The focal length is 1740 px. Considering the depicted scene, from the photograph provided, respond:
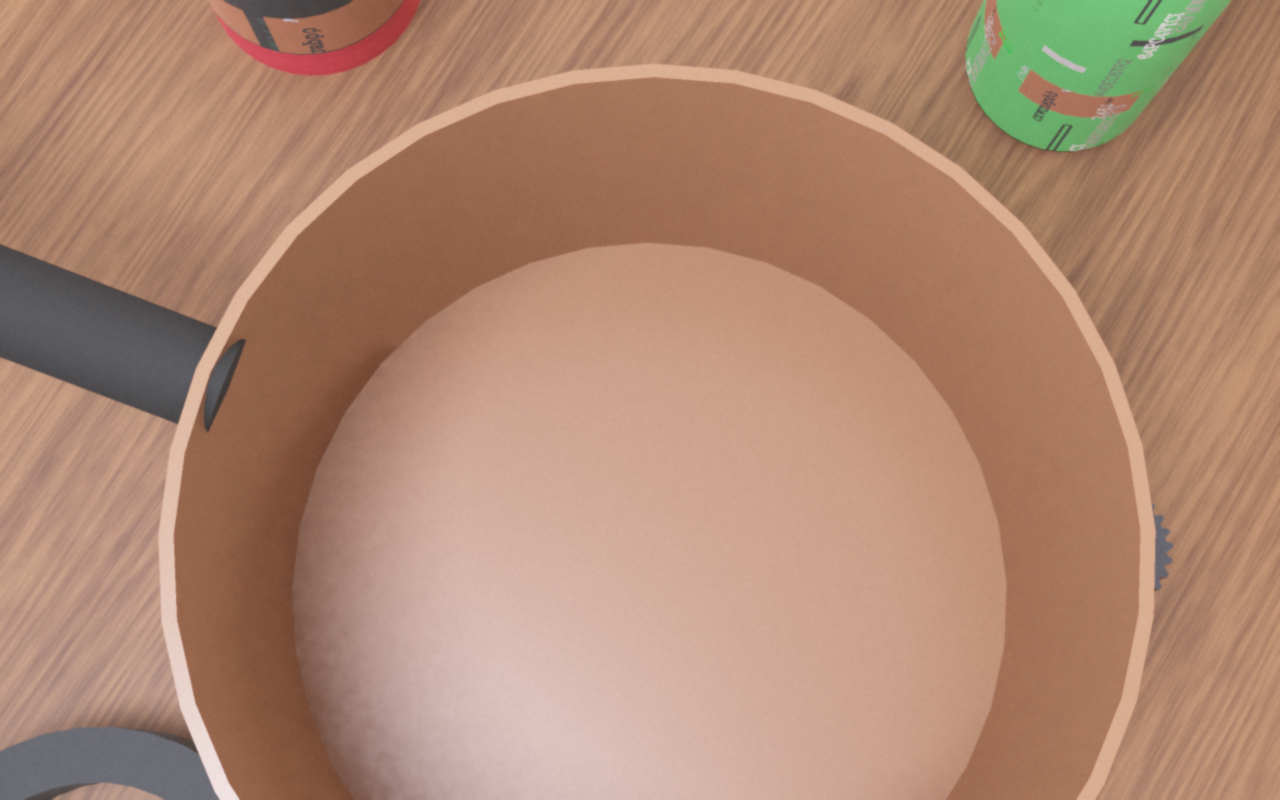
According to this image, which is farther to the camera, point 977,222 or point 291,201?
point 291,201

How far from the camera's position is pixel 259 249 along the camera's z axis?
1.570 feet

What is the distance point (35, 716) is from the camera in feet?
1.485

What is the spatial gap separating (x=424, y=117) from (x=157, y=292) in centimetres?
8.8

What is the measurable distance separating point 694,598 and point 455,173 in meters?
0.134

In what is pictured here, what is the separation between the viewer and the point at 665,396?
0.467m

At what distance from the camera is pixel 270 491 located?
42.2 centimetres

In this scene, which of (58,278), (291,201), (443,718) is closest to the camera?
(58,278)

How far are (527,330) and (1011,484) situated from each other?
13.5 cm

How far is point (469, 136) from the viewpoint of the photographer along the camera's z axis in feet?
1.232

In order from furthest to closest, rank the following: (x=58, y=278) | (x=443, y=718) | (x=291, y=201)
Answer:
1. (x=291, y=201)
2. (x=443, y=718)
3. (x=58, y=278)

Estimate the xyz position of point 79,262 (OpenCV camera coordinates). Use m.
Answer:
(-0.154, -0.038, 0.477)

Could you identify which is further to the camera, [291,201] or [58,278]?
[291,201]

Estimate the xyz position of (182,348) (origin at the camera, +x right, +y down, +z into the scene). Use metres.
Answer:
(-0.093, -0.011, 0.355)

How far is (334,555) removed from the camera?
1.502 ft

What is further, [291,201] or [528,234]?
[291,201]

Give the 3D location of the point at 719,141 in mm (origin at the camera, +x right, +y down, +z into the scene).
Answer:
(18, -60, 400)

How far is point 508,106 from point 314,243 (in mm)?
51

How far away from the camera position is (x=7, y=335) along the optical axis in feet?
1.151

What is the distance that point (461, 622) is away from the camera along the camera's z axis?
45.4 centimetres

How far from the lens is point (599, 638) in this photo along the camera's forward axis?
1.489ft

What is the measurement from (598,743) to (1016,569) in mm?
117

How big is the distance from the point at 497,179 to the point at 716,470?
10.5 centimetres
